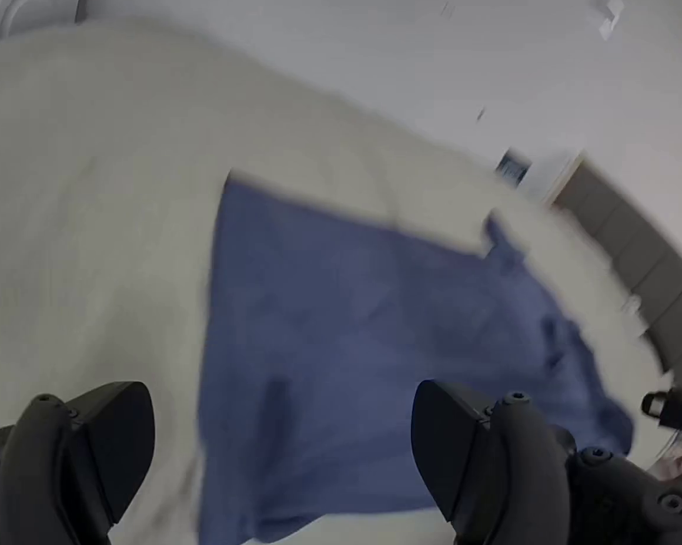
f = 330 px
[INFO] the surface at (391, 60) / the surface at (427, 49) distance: 5.9 inches
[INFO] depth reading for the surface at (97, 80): 14.2 inches
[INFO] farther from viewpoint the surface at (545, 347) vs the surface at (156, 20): the surface at (156, 20)
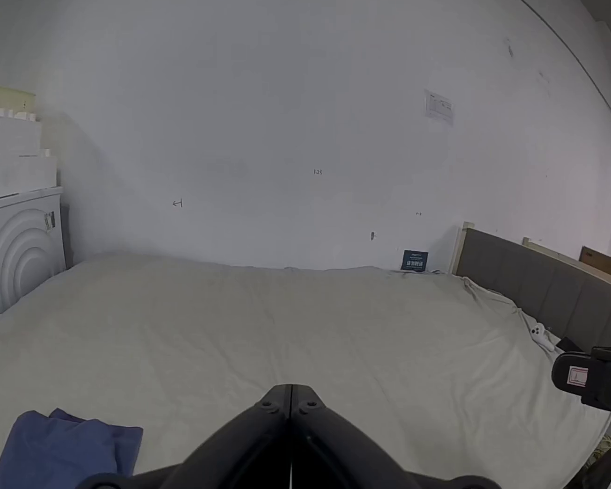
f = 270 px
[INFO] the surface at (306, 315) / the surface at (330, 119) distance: 36.6 inches
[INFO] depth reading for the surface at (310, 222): 51.1 inches
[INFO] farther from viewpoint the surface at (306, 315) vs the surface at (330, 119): the surface at (330, 119)
